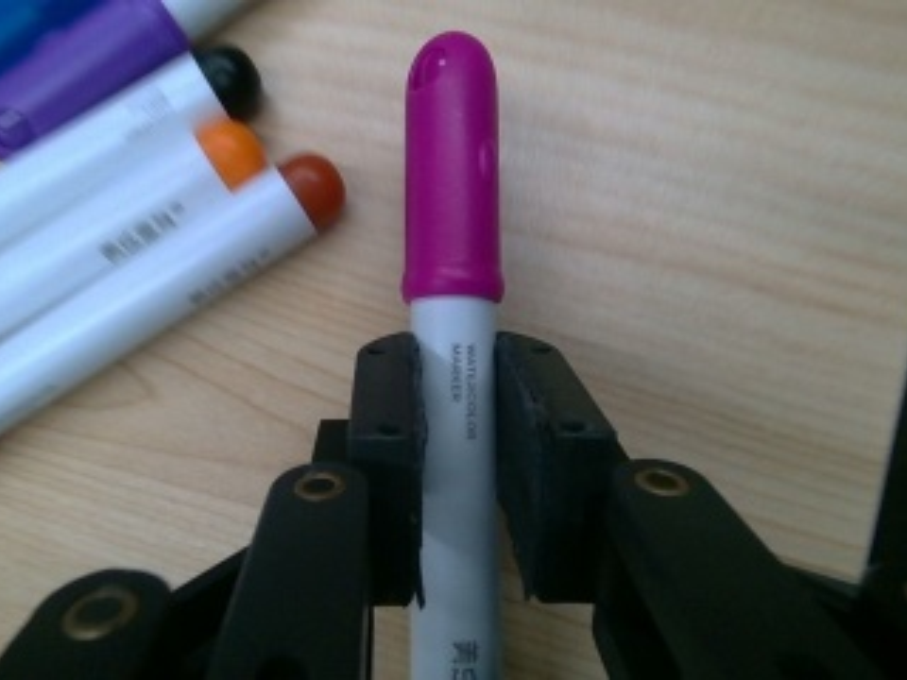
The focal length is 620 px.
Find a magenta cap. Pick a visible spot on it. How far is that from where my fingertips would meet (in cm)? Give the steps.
Where the fingertips would meet: at (450, 375), depth ≈ 11.2 cm
Magenta cap: at (449, 267), depth ≈ 9.0 cm
Forward = object depth − fingertip depth = 9.0 − 11.2 = -2.2 cm
Right of the fingertips ≈ -0.2 cm
Down from the fingertips ≈ -1.7 cm
Distance = √(forward² + right² + down²) = √((-2.2)² + (-0.2)² + (-1.7)²) = 2.8 cm
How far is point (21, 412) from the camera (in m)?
0.118
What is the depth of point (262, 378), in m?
0.127
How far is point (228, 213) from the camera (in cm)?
11.7
